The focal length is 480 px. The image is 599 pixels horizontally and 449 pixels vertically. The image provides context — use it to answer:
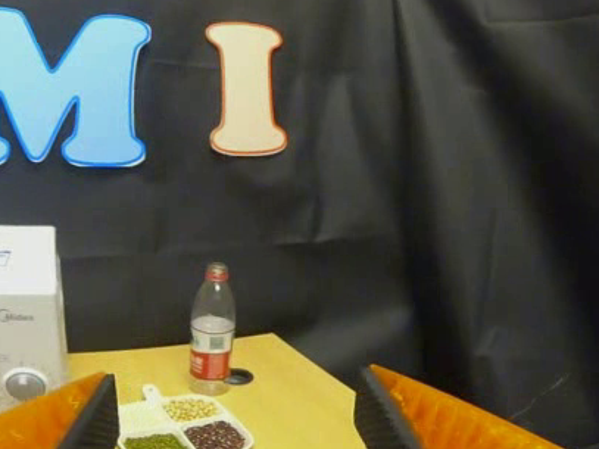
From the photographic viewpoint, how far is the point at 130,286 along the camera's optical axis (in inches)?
30.70

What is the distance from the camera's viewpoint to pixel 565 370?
29.21 inches

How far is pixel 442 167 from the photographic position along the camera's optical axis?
88.3cm

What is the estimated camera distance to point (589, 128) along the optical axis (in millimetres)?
674

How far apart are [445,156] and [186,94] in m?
0.511

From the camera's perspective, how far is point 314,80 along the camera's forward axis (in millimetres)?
944

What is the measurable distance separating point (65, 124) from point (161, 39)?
0.814 ft

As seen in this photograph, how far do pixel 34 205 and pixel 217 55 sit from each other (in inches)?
17.94

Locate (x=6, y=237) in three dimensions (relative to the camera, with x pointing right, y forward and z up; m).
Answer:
(-0.385, 0.537, -0.028)

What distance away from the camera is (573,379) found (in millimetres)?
731

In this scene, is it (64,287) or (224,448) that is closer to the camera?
(224,448)

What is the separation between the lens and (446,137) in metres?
0.883

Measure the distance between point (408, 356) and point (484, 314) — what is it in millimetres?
223

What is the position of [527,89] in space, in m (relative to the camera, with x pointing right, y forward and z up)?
(0.424, 0.755, 0.264)

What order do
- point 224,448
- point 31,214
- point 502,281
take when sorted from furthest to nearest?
1. point 502,281
2. point 31,214
3. point 224,448

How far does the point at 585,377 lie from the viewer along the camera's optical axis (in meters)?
0.714

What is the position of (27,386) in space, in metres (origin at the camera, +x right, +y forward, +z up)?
(-0.254, 0.377, -0.187)

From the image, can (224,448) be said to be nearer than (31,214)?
Yes

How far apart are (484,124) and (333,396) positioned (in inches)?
24.57

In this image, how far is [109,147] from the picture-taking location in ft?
2.406

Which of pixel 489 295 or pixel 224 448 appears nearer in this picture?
pixel 224 448

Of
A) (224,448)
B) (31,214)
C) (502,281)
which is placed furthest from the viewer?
(502,281)

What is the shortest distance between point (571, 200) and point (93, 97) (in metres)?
0.845
